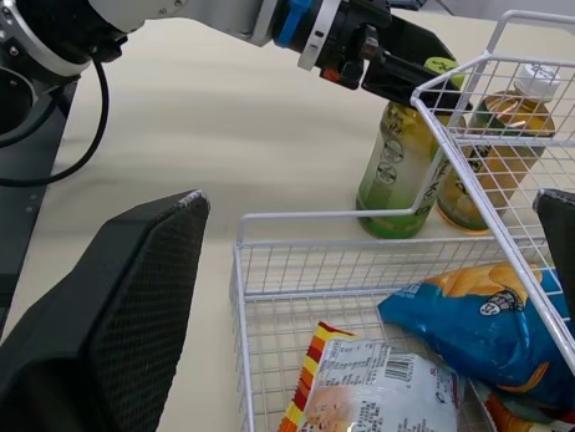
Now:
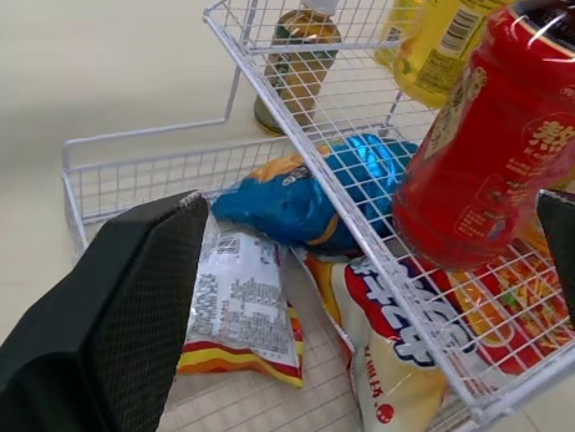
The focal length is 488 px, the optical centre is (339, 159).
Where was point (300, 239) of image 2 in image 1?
[490, 380]
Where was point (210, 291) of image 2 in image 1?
[372, 429]
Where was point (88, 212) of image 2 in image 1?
[252, 288]
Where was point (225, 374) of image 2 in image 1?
out of view
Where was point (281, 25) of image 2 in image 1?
[488, 110]
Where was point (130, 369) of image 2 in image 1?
on the gripper
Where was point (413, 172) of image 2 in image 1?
out of view
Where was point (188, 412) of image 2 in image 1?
out of view
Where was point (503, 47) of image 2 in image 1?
out of view
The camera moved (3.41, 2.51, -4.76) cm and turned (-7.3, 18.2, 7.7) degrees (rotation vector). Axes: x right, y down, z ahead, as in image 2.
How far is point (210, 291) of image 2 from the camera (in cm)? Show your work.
Same point in image 1: (372, 429)
Lens distortion: small
Corrected for the turn = (372, 429) rotated by (7.3, -18.2, -7.7) degrees = (248, 360)
Disparity in y = 360 - 291 = 69 px
Pixels from centre = 360 - 159 = 201 px
Depth = (focal length * move down - pixels from centre * move ahead) / disparity = (488 * 2.51 - 201 * (-4.76)) / 69 = (1224.88 - (-956.76)) / 69 = 2181.64 / 69 = 31.6 cm
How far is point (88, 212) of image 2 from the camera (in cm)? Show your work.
Same point in image 1: (252, 288)
Lens distortion: small
Corrected for the turn = (252, 288) rotated by (7.3, -18.2, -7.7) degrees = (98, 256)
Disparity in y = 256 - 212 = 44 px
Pixels from centre = 256 - 159 = 97 px
Depth = (focal length * move down - pixels from centre * move ahead) / disparity = (488 * 2.51 - 97 * (-4.76)) / 44 = (1224.88 - (-461.72)) / 44 = 1686.6 / 44 = 38.3 cm
